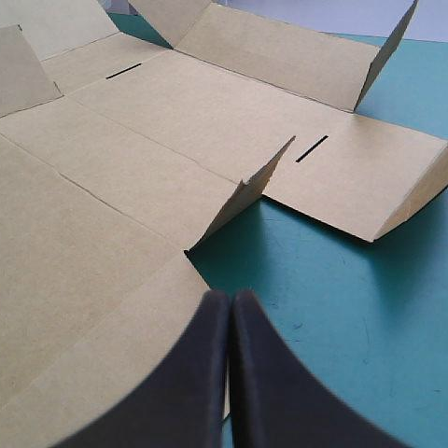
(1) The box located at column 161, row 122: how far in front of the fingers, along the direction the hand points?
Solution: Approx. 0.394 m.
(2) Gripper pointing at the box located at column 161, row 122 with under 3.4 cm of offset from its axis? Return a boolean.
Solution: False
